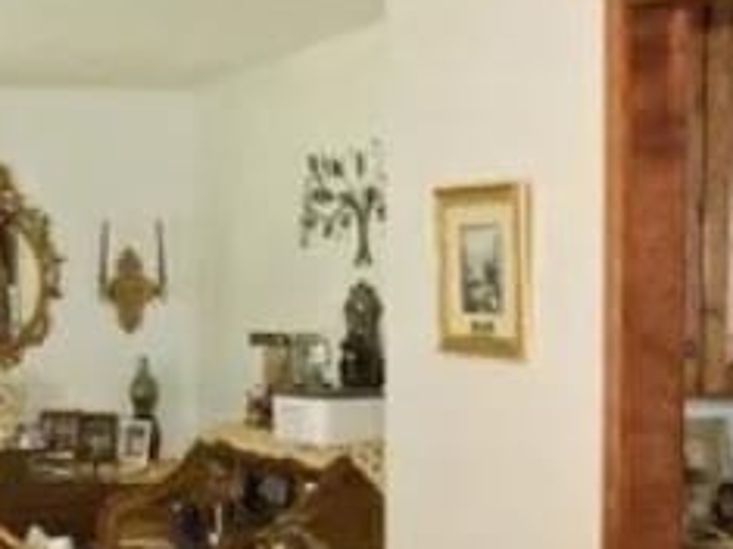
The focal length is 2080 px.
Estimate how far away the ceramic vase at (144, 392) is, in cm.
860.2
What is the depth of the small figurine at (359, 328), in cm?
655.5
